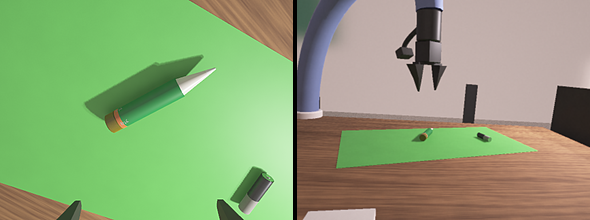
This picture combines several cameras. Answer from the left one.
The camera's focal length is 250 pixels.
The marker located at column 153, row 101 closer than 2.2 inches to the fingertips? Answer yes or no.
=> No
